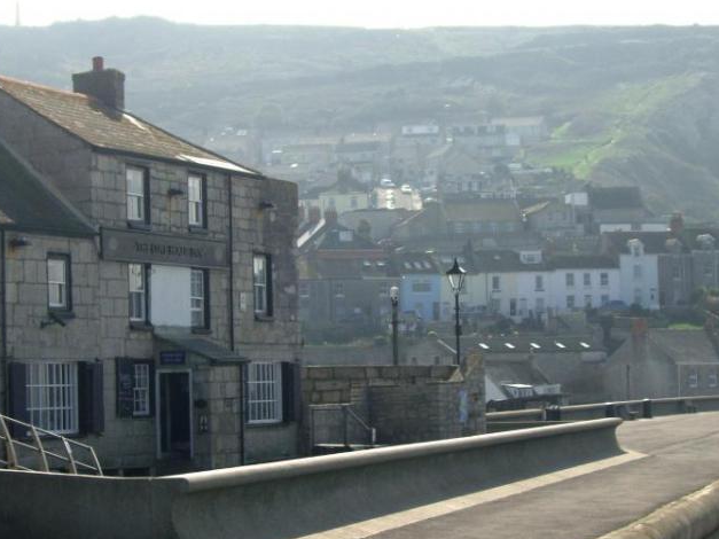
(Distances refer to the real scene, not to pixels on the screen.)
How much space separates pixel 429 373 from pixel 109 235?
13540mm

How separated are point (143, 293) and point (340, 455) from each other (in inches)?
708

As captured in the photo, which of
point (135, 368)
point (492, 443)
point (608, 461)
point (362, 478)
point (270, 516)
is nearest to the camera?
point (270, 516)

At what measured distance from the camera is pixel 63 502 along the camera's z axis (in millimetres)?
13520

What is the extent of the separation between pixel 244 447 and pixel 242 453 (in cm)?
42

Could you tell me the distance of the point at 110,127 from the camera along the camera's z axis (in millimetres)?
36049

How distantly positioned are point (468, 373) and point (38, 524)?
29155mm

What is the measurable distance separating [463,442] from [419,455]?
2108 millimetres

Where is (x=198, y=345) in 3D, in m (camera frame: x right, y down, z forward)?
(-3.33, 1.58, 35.76)

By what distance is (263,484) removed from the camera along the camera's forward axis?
14.8 metres

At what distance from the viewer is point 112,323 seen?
33.3 m

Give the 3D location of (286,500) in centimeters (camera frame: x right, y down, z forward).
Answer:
(-65, 206, 1535)

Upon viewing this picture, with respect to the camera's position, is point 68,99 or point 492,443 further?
point 68,99

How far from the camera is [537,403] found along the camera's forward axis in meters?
67.1

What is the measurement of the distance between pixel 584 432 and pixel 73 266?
32.7 ft

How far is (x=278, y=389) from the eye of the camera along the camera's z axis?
3967 centimetres

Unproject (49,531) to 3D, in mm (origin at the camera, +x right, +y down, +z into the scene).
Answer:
(-2432, 2058, 13542)

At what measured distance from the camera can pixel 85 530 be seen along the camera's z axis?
1341cm

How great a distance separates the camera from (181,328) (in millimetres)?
36048

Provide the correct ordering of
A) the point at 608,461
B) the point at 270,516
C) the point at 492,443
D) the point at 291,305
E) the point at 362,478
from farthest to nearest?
the point at 291,305 → the point at 608,461 → the point at 492,443 → the point at 362,478 → the point at 270,516

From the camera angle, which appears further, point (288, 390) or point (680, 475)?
point (288, 390)

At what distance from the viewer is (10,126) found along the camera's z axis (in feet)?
111

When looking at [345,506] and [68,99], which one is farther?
[68,99]
